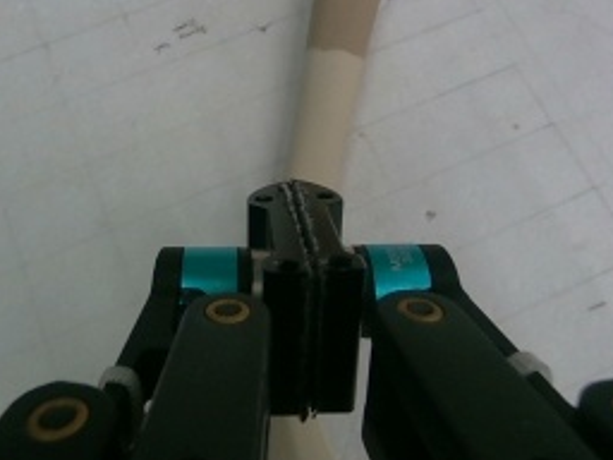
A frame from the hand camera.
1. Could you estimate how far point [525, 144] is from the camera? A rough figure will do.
That's 6 in.
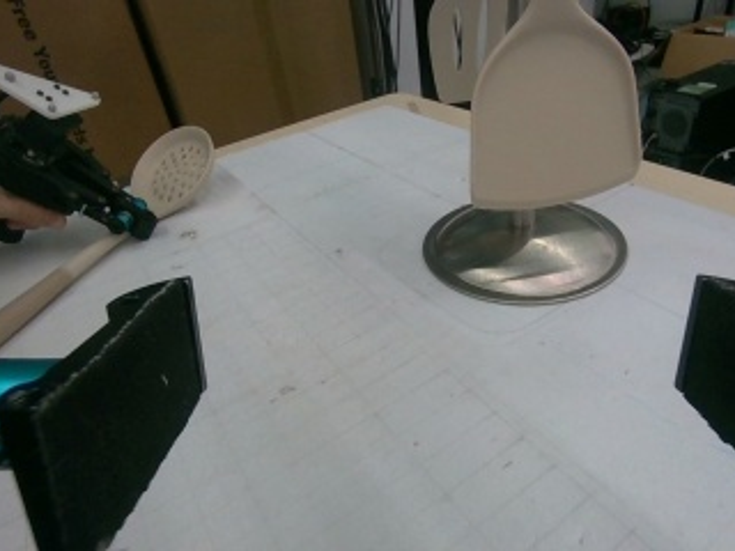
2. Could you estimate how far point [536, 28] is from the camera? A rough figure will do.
That's 10 in.
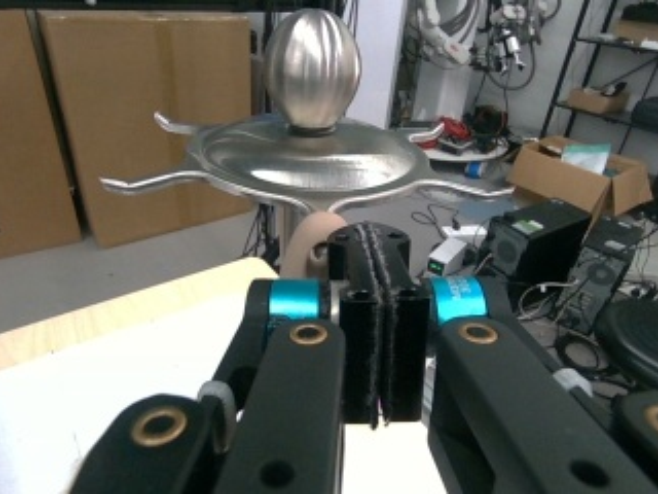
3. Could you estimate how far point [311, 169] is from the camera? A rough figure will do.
That's 5 in.
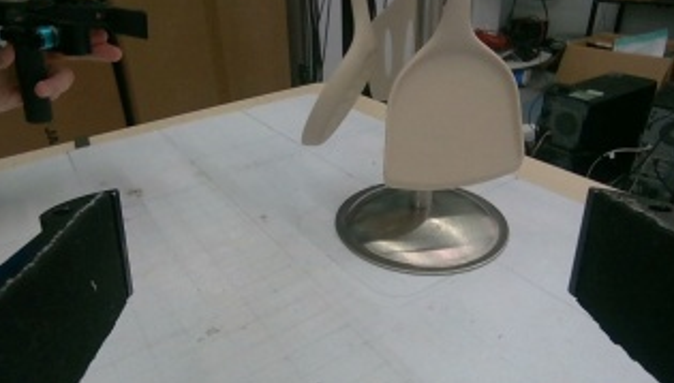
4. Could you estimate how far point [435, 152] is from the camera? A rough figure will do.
That's 13 in.
